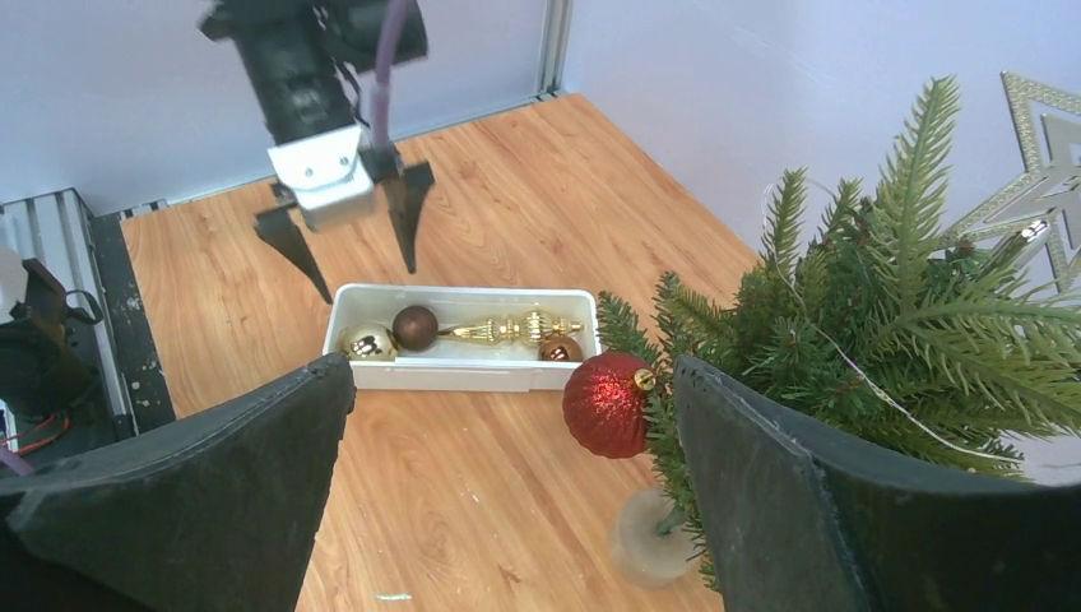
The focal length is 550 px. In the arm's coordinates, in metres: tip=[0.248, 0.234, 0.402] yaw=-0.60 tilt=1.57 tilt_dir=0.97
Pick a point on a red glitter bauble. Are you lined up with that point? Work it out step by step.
Red glitter bauble: at (609, 385)
Going straight down, the gripper lands: below the image
Offset right in the image ≈ 0.058 m
Offset up in the image ≈ 0.065 m
Image right, in the arm's axes = (cos(yaw), sin(yaw)) = (cos(-0.60), sin(-0.60)) = (0.825, -0.565)
Image up, in the arm's axes = (-sin(yaw), cos(yaw)) = (0.565, 0.825)
Move = offset right * image right + offset up * image up = 0.058 * (0.825, -0.565) + 0.065 * (0.565, 0.825) = (0.085, 0.021) m
Target = tip + move = (0.248, 0.234) + (0.085, 0.021) = (0.333, 0.255) m
Length of the move = sqrt(0.085^2 + 0.021^2) = 0.088 m
Lined up (within 0.02 m)? 0.088 >= 0.02, so no
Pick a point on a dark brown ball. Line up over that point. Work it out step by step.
Dark brown ball: at (414, 328)
Going straight down, the gripper lands: below the image
Offset right in the image ≈ -0.080 m
Offset up in the image ≈ 0.258 m
Image right, in the arm's axes = (cos(yaw), sin(yaw)) = (cos(-0.60), sin(-0.60)) = (0.825, -0.565)
Image up, in the arm's axes = (-sin(yaw), cos(yaw)) = (0.565, 0.825)
Move = offset right * image right + offset up * image up = -0.080 * (0.825, -0.565) + 0.258 * (0.565, 0.825) = (0.080, 0.258) m
Target = tip + move = (0.248, 0.234) + (0.080, 0.258) = (0.328, 0.492) m
Length of the move = sqrt(0.080^2 + 0.258^2) = 0.270 m
Lined up before the move (within 0.02 m)? 0.270 >= 0.02, so no
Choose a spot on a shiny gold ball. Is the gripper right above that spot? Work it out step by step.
Shiny gold ball: at (370, 344)
Going straight down, the gripper lands: below the image
Offset right in the image ≈ -0.121 m
Offset up in the image ≈ 0.235 m
Image right, in the arm's axes = (cos(yaw), sin(yaw)) = (cos(-0.60), sin(-0.60)) = (0.825, -0.565)
Image up, in the arm's axes = (-sin(yaw), cos(yaw)) = (0.565, 0.825)
Move = offset right * image right + offset up * image up = -0.121 * (0.825, -0.565) + 0.235 * (0.565, 0.825) = (0.033, 0.262) m
Target = tip + move = (0.248, 0.234) + (0.033, 0.262) = (0.281, 0.496) m
Length of the move = sqrt(0.033^2 + 0.262^2) = 0.264 m
Lined up (within 0.02 m)? 0.264 >= 0.02, so no
